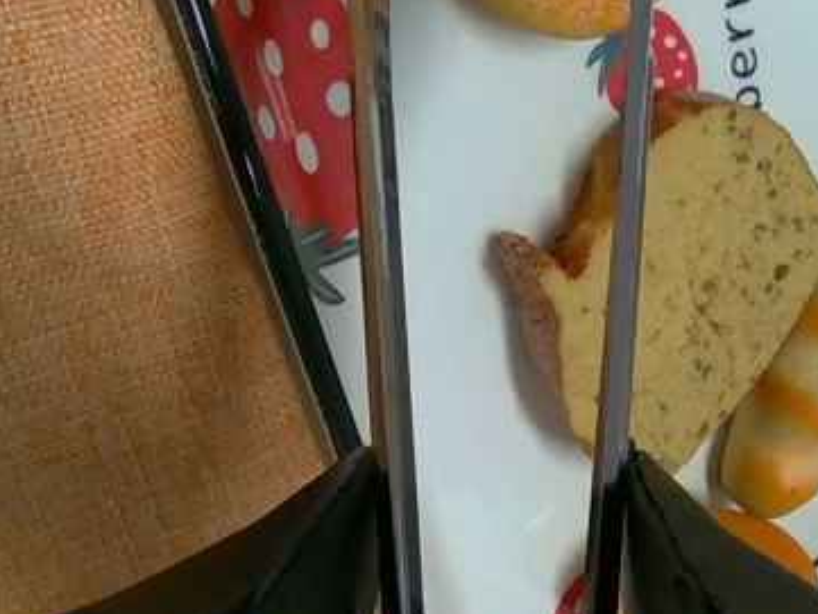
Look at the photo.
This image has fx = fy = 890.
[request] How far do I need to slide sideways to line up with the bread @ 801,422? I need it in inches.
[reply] Right by 3.6 in
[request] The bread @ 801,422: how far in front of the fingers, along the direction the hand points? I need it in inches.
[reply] About 3.5 in
